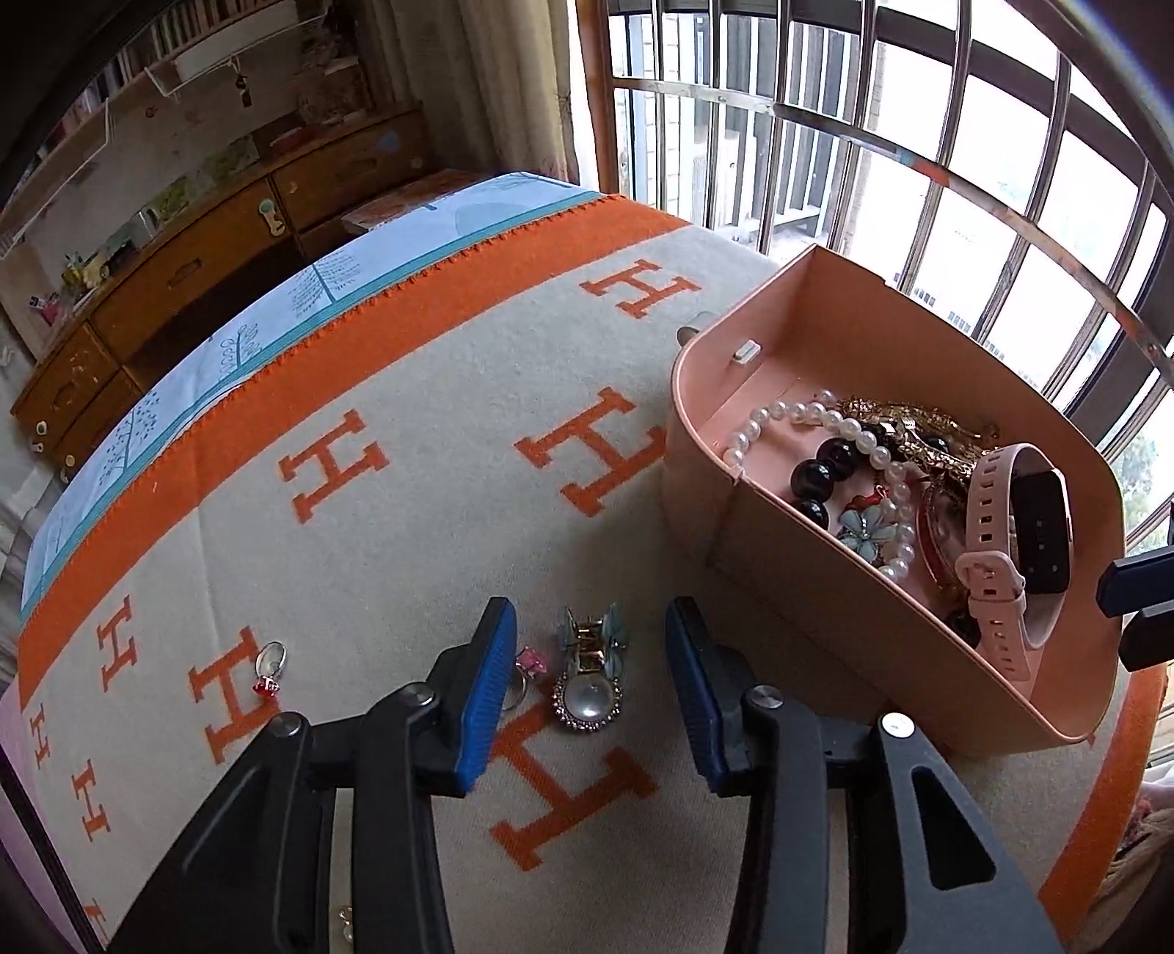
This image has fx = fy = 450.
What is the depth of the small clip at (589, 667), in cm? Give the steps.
Actual size ≈ 1.7 cm
Edge pixels: (563, 665), (622, 670)
Size in the image = √((622 − 563)² + (670 − 665)²) = 59 px
Distance = focal length × actual size / size in the image = 450 × 1.7 / 59 = 13.0 cm
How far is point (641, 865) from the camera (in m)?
0.091
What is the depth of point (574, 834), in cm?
9.7
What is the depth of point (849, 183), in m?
0.394
